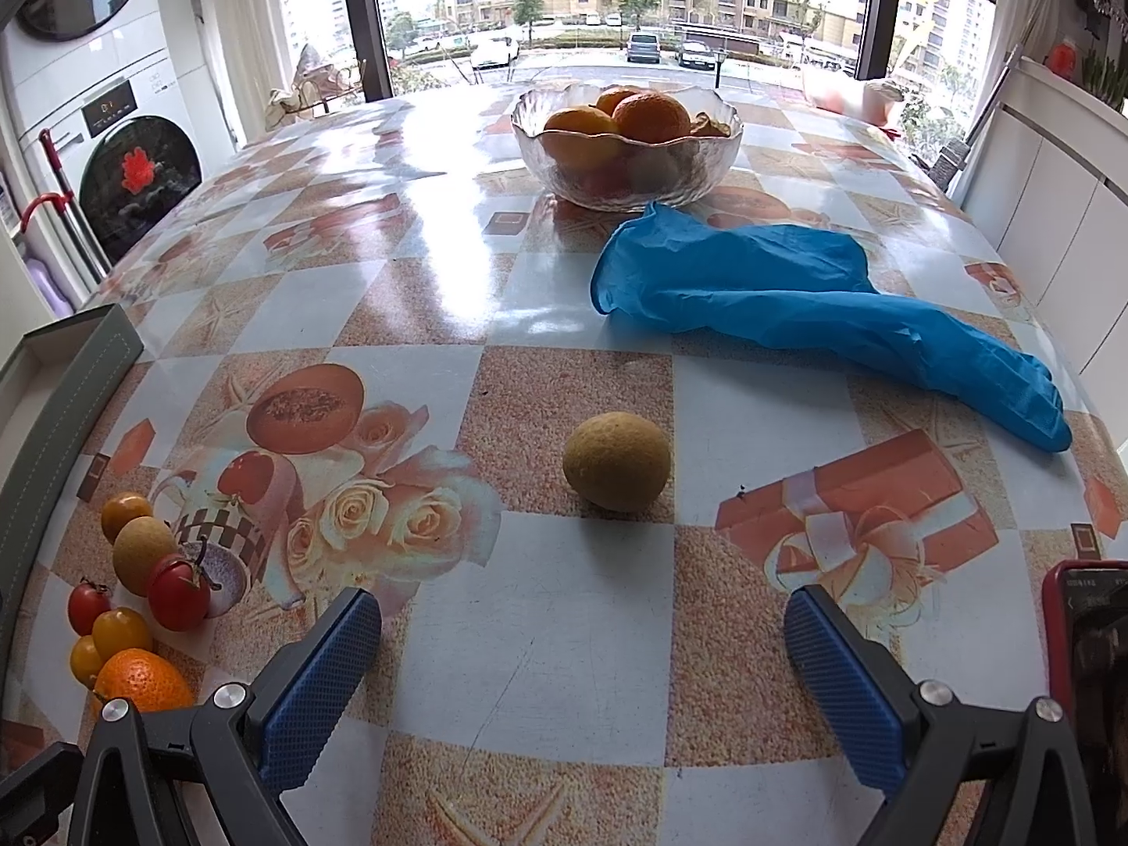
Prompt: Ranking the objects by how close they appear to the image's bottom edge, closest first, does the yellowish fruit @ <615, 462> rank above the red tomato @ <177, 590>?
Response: no

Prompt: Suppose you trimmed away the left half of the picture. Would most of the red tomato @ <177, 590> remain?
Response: no

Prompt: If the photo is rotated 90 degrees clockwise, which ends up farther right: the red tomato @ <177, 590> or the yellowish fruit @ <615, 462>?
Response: the yellowish fruit

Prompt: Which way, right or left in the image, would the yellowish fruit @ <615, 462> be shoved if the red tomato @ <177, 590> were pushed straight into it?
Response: right

